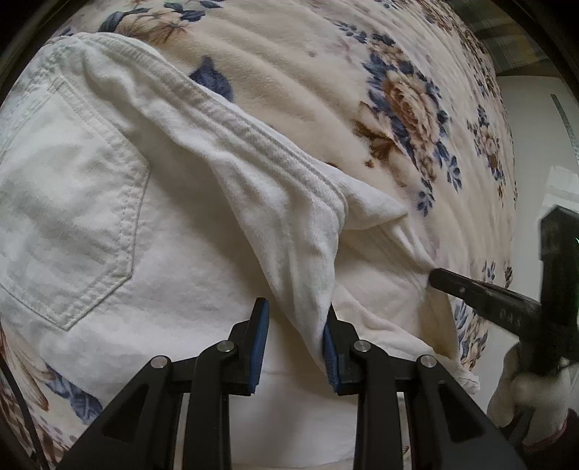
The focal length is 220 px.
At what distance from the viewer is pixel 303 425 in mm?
147

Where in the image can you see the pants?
[90,187]

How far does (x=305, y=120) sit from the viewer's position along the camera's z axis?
14.1 cm

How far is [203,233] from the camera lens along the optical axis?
12.0 cm

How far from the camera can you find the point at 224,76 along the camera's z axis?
11.9 cm

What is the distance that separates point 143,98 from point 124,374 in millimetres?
164

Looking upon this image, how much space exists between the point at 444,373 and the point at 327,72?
0.698 ft

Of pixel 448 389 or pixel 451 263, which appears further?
pixel 451 263

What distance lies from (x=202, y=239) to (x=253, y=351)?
72 millimetres

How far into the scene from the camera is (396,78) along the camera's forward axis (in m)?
0.175

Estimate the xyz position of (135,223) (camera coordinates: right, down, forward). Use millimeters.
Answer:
(-87, -12, 103)

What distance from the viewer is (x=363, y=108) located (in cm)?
15.8

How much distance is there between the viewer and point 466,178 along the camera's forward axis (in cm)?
23.4

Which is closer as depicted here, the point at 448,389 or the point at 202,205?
the point at 448,389

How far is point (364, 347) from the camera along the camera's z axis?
2.79 inches

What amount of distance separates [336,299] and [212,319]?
82mm

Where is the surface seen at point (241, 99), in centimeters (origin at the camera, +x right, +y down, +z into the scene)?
(-3.2, -9.8, 12.5)

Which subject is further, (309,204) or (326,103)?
(326,103)
